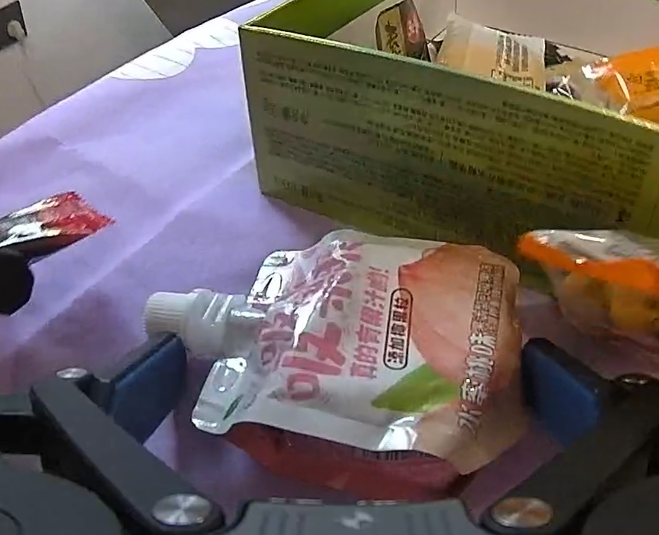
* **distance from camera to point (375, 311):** 126 mm
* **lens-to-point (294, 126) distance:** 191 mm
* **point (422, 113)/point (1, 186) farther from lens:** point (1, 186)
